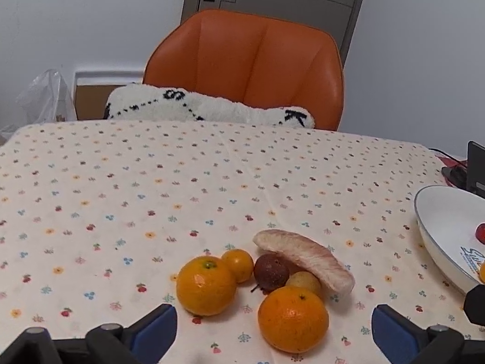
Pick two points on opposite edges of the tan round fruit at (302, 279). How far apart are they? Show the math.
Actual size ≈ 2.3 cm
Endpoints: (290, 275), (321, 287)
Apparent size = sqrt((321 - 290)^2 + (287 - 275)^2) = 33 px
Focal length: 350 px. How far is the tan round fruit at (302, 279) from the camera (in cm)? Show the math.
Distance = focal length * actual size / apparent size = 350 * 2.3 / 33 = 24.4 cm
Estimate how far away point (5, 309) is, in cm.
17.2
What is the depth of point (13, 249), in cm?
21.2
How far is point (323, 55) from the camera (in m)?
0.712
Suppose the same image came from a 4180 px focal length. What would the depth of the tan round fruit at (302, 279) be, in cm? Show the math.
Distance = focal length * actual size / apparent size = 4180 * 2.3 / 33 = 291.3 cm
